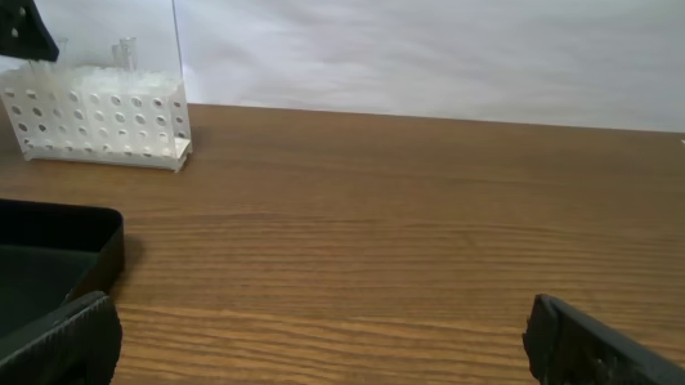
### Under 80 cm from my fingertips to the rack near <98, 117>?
Yes

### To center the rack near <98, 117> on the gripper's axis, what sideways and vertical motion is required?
Left: 24.0 cm, down: 6.7 cm

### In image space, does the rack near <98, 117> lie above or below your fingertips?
Above

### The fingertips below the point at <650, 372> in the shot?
No

